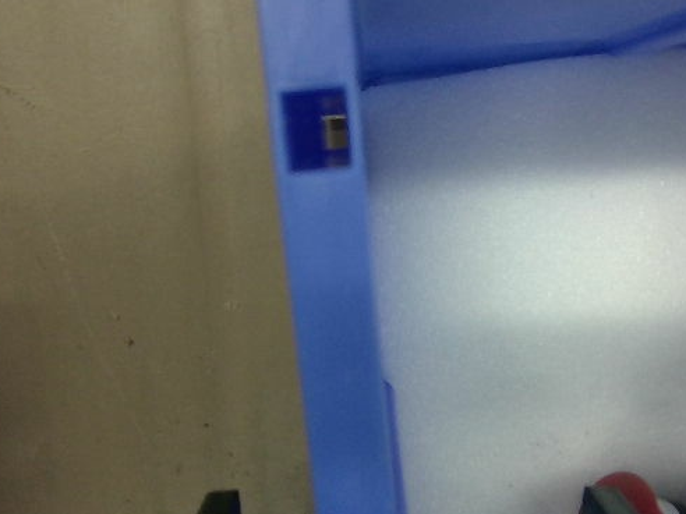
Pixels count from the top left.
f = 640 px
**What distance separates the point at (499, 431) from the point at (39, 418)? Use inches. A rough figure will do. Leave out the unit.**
6

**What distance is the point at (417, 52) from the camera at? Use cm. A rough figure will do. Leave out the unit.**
15

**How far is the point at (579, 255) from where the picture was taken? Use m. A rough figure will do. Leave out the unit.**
0.21

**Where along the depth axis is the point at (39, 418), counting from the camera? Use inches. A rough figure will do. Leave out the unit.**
9

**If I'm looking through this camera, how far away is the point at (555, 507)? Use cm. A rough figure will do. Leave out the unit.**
22

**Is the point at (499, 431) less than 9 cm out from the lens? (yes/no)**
no

